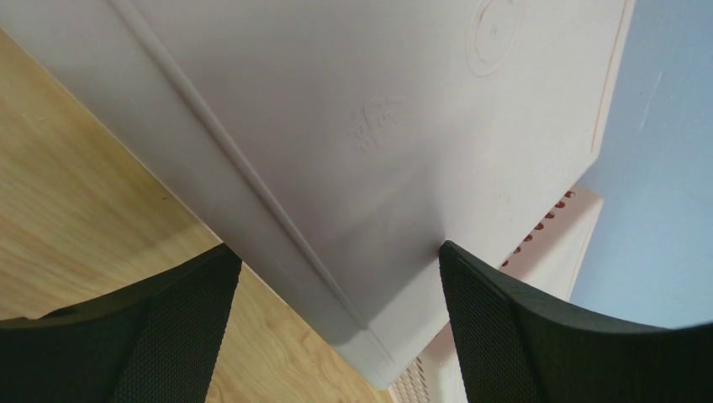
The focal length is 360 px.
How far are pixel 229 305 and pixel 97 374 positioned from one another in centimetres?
7.0

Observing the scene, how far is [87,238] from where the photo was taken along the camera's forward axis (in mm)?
138

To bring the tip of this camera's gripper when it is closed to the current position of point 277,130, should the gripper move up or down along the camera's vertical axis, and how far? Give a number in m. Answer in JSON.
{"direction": "up", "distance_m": 0.037}

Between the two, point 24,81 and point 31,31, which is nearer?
point 31,31

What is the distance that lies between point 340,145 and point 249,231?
3.5 cm

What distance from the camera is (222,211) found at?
0.090 metres

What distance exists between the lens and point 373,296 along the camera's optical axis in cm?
13.5

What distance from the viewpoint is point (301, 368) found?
0.888 ft

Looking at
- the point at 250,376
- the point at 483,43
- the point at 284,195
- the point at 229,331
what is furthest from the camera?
the point at 250,376

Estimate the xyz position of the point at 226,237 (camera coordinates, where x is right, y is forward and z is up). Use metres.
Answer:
(-0.033, 0.093, -0.010)

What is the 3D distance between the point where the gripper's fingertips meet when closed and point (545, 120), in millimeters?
114

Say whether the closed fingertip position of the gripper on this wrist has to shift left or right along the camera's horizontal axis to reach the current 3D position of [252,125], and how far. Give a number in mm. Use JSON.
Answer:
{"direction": "left", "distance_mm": 19}

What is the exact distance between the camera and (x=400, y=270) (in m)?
0.139

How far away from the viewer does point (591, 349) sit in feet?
0.176

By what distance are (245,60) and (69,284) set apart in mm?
124

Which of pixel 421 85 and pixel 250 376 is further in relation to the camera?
pixel 250 376

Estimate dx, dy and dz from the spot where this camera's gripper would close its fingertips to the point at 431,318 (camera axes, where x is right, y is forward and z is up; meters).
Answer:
(0.042, 0.018, -0.036)

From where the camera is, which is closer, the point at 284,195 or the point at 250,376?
the point at 284,195

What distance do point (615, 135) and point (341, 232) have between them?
0.259m

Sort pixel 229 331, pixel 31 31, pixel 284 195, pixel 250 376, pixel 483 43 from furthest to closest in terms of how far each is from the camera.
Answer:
pixel 250 376, pixel 229 331, pixel 483 43, pixel 284 195, pixel 31 31

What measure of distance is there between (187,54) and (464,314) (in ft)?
0.339

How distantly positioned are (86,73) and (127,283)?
4.68 inches

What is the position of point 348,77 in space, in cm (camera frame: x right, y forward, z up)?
(-0.1, 9.9, 3.3)

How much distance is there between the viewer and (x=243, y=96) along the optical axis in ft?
0.278

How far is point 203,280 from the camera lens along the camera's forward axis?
111mm

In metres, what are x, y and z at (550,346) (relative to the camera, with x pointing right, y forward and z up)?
(0.035, 0.065, -0.026)

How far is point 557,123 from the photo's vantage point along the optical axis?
0.591ft
